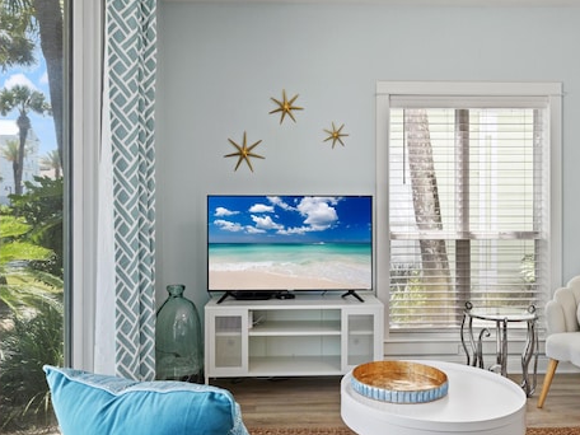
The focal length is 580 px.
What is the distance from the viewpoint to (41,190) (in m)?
2.55

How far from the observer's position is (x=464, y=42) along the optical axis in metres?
4.12

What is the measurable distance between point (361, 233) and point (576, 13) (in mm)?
2238

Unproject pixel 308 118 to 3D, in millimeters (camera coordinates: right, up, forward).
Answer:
(132, 698, 4120)

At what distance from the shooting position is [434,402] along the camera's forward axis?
2.31 meters

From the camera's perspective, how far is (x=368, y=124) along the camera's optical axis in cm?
412

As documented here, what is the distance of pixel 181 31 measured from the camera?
13.5 ft

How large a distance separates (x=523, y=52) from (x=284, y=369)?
9.11 ft

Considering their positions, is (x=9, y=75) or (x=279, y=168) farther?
(x=279, y=168)

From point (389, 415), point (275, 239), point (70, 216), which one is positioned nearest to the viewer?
point (389, 415)

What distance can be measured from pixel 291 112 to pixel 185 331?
1.66 meters

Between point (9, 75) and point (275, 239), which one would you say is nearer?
point (9, 75)

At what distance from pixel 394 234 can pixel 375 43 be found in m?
1.37

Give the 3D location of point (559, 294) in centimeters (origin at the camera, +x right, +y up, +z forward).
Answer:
(169, -48, 364)

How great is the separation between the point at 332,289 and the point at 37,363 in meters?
1.93

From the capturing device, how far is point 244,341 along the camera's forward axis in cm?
375

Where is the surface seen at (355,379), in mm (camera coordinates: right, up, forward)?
(274, -676, 2440)

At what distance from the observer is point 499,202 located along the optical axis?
4.19 m

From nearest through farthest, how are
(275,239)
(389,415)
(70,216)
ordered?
1. (389,415)
2. (70,216)
3. (275,239)

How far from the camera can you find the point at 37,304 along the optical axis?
2.53m

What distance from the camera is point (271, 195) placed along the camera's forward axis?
4.02 metres

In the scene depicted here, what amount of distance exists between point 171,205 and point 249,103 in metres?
0.91

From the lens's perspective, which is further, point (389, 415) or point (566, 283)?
point (566, 283)
